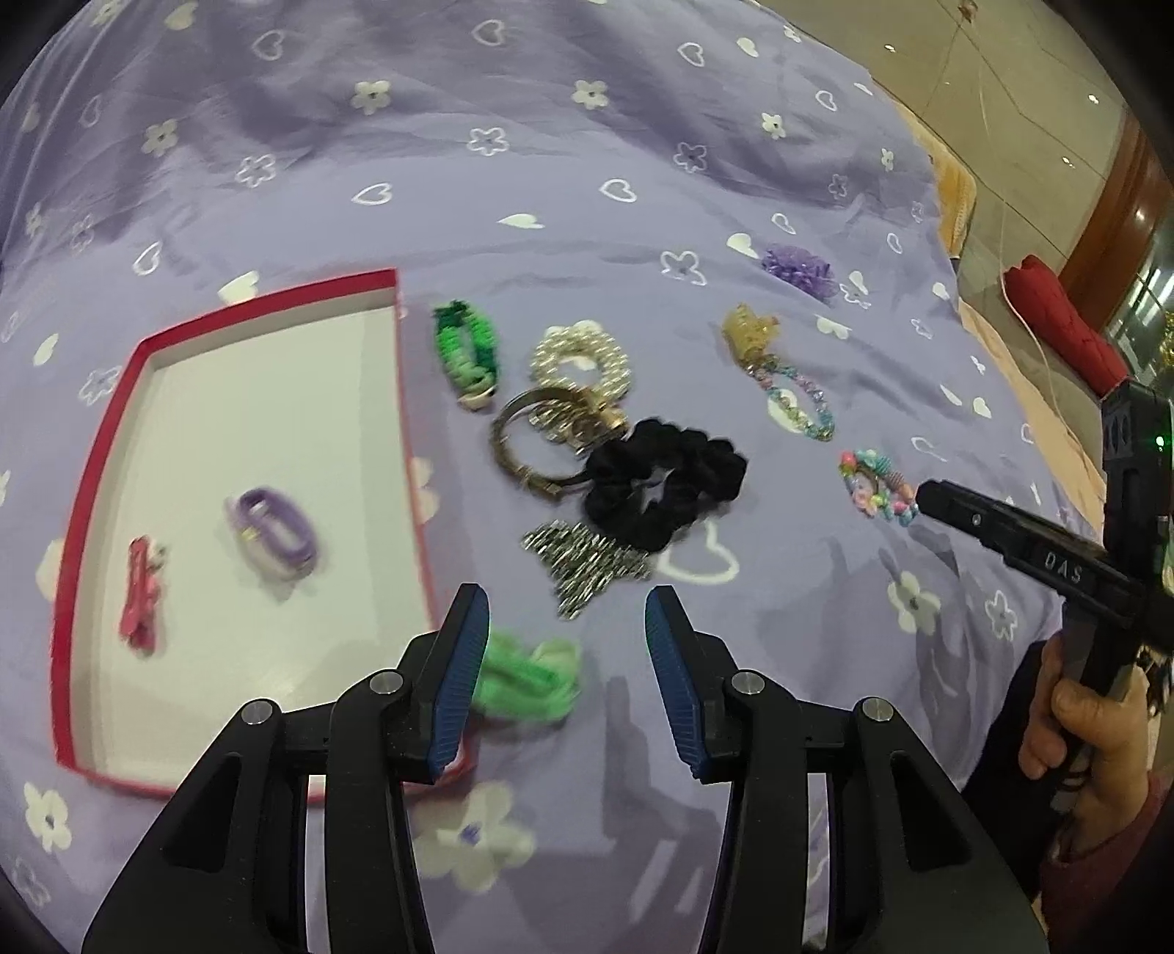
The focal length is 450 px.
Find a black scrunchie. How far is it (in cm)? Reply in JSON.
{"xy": [706, 472], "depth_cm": 20.1}
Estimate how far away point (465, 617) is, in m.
0.104
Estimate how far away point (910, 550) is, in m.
0.221
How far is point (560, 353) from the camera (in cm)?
26.4
